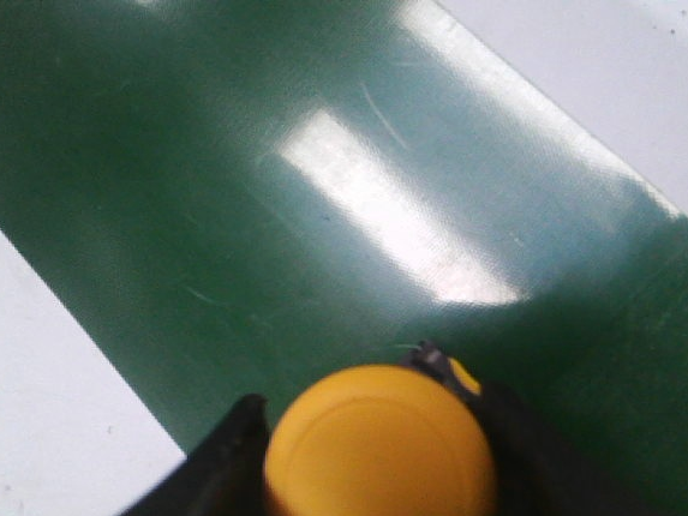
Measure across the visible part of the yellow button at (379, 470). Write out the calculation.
Actual size ≈ 3.7 cm
Edge pixels: (265, 470), (495, 470)
Size in the image = 495 - 265 = 230 px
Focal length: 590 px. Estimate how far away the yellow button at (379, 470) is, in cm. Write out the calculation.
Depth = focal length × actual size / size in the image = 590 × 3.7 / 230 = 9.5 cm
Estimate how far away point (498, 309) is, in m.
0.166
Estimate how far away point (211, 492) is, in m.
0.080
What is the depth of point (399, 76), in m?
0.179
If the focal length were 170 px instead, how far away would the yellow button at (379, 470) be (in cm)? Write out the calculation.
Depth = focal length × actual size / size in the image = 170 × 3.7 / 230 = 2.7 cm
